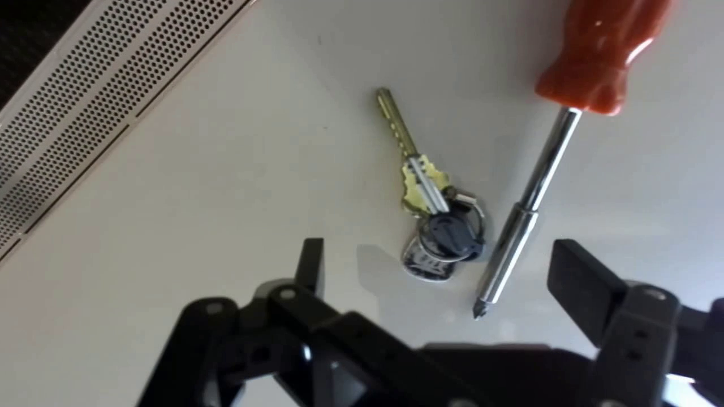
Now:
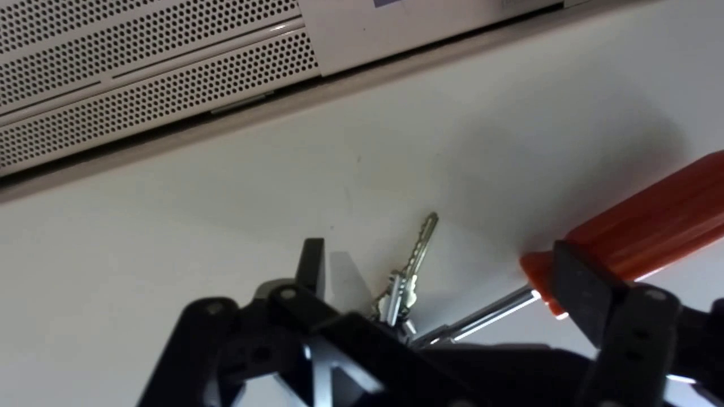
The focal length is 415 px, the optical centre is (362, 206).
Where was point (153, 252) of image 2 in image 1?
[179, 221]
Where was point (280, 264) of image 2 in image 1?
[296, 189]
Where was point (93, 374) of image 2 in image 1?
hidden
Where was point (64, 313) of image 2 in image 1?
[135, 309]
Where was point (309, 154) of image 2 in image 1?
[269, 57]
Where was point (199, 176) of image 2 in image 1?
[183, 126]
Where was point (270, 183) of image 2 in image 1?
[248, 106]
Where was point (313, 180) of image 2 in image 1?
[286, 85]
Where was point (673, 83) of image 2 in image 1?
out of view
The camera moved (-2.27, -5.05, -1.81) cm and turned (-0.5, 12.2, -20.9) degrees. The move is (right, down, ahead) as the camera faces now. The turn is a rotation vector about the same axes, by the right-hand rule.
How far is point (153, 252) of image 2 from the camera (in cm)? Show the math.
Match in image 1: (179, 221)
Lens distortion: small
Without the rotation = (179, 221) rotated by (0.5, -12.2, 20.9) degrees = (71, 127)
Shift in y = 127 - 252 = -125 px
Pixels from centre = 127 - 206 = -79 px
Depth = (focal length * move down - pixels from centre * move ahead) / shift = (415 * (-5.05) - (-79) * (-1.81)) / (-125) = (-2095.75 - 142.99) / (-125) = -2238.74 / (-125) = 17.9 cm
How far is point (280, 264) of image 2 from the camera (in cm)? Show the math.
Match in image 1: (296, 189)
Lens distortion: small
Without the rotation = (296, 189) rotated by (0.5, -12.2, 20.9) degrees = (215, 144)
Shift in y = 144 - 264 = -120 px
Pixels from centre = 144 - 206 = -62 px
Depth = (focal length * move down - pixels from centre * move ahead) / shift = (415 * (-5.05) - (-62) * (-1.81)) / (-120) = (-2095.75 - 112.22) / (-120) = -2207.97 / (-120) = 18.4 cm
